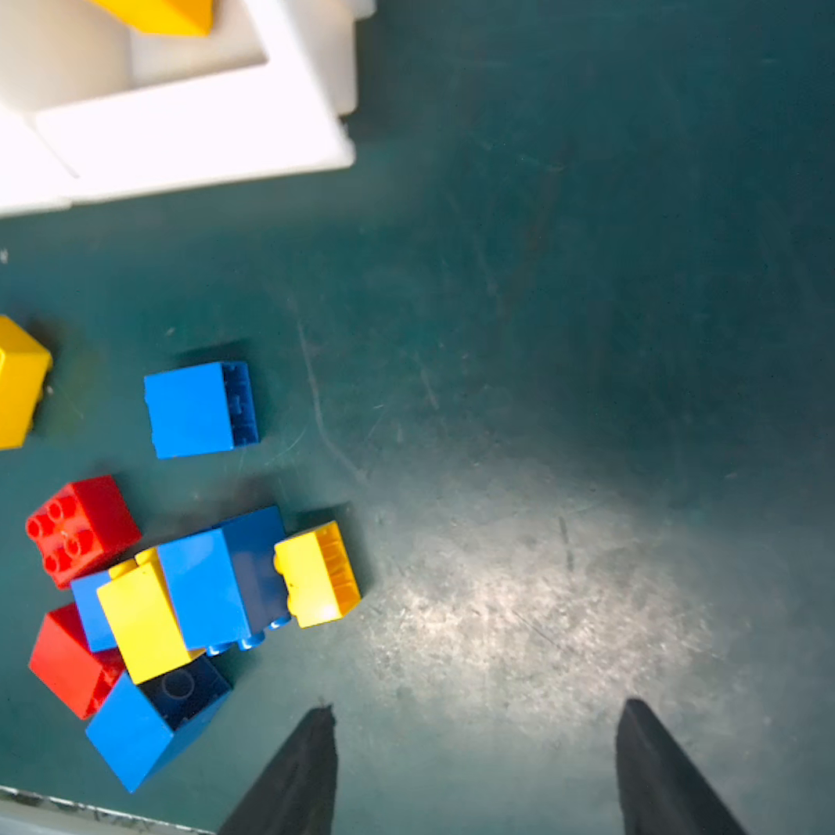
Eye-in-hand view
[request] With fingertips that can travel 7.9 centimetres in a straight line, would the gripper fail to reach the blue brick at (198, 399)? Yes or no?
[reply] yes
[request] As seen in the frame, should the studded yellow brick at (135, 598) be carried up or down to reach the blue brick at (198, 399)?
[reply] up
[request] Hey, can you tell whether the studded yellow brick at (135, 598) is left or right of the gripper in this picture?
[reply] left
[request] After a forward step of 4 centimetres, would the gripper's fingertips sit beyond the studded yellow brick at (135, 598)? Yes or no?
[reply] no
